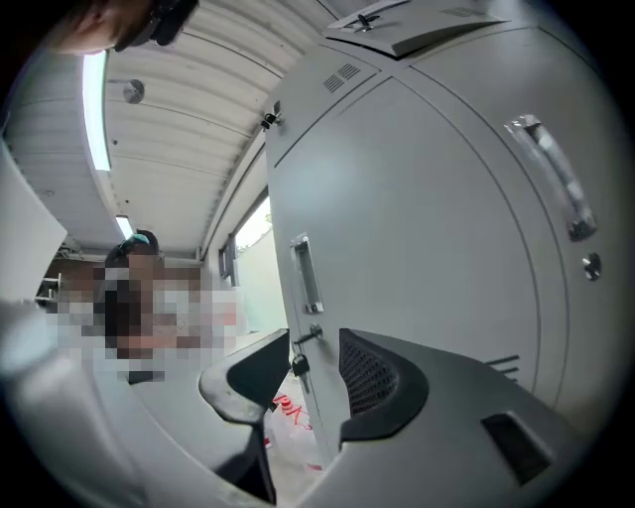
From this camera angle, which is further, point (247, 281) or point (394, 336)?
point (247, 281)

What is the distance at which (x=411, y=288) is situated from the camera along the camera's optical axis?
107mm

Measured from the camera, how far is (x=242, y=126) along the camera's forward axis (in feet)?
3.890

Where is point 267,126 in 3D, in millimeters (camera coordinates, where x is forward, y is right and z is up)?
(273, -111, 294)

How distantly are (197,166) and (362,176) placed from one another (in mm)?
2212

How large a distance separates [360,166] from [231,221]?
2.591 m

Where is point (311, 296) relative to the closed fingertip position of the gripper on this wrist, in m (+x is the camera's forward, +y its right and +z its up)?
(0.079, 0.001, 0.001)

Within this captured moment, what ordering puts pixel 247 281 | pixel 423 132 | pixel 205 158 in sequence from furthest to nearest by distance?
pixel 247 281 → pixel 205 158 → pixel 423 132

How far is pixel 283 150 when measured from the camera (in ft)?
0.837

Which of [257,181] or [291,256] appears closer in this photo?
[291,256]

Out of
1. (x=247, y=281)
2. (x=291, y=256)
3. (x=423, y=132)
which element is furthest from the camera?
(x=247, y=281)

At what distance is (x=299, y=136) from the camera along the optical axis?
0.222 metres

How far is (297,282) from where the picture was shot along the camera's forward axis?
0.207 m

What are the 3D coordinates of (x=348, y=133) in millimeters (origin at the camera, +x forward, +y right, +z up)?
(153, 40, 149)

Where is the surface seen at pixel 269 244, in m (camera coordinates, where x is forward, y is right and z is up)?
(1.635, -0.522, 0.113)

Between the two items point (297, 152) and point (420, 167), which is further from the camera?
point (297, 152)

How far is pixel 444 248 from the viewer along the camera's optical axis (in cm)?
9.1

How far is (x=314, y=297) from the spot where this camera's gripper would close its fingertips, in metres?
0.075

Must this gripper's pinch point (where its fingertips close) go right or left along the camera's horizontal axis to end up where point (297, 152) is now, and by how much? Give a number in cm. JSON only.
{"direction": "left", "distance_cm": 2.5}

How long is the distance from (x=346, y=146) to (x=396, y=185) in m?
0.085

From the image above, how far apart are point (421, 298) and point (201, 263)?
419.0cm

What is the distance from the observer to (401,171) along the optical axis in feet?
0.373

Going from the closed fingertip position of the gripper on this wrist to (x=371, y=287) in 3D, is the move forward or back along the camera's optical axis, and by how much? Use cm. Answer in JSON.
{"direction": "forward", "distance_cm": 2.4}

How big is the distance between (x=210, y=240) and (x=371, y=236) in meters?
3.474

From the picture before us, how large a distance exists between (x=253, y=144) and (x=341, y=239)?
5.512 feet

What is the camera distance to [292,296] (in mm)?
213

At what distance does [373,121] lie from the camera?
12.9 cm
